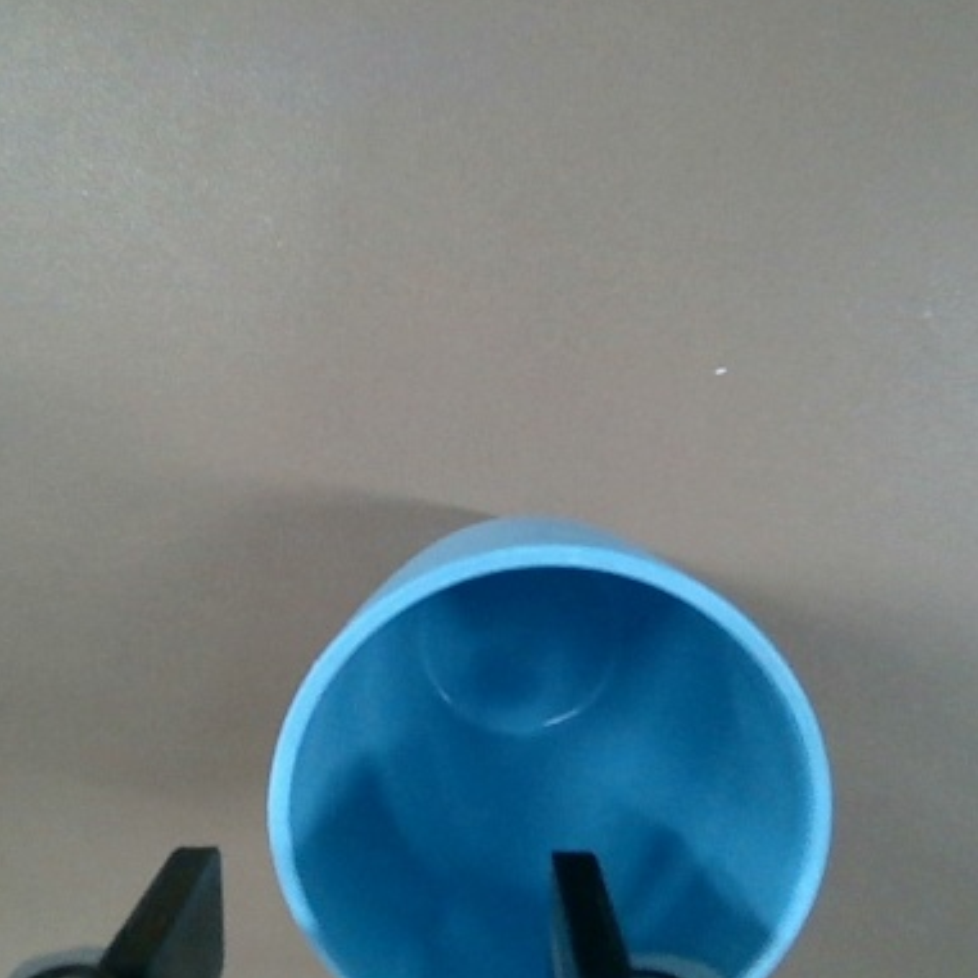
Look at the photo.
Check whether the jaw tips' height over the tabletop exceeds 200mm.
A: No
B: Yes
A

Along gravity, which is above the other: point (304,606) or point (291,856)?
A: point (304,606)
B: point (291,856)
B

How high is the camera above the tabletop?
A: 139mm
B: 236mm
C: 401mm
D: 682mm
B

